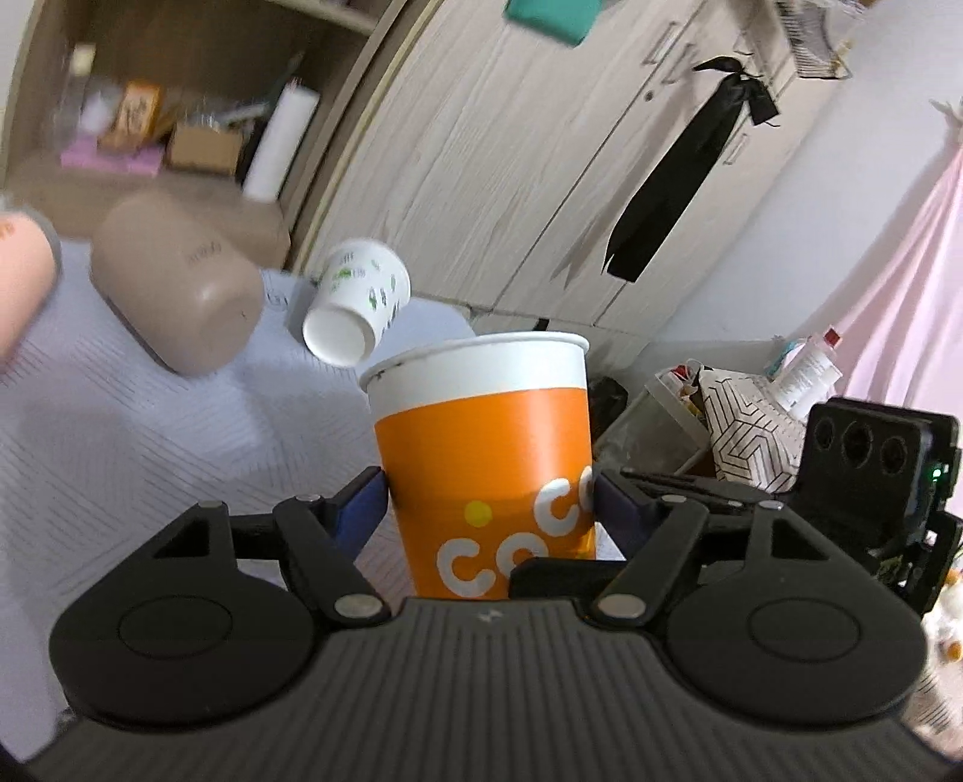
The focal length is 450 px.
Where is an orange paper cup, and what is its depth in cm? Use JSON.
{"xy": [483, 421], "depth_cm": 11.6}
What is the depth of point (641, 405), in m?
1.03
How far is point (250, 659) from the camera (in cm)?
4.4
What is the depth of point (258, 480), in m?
0.20
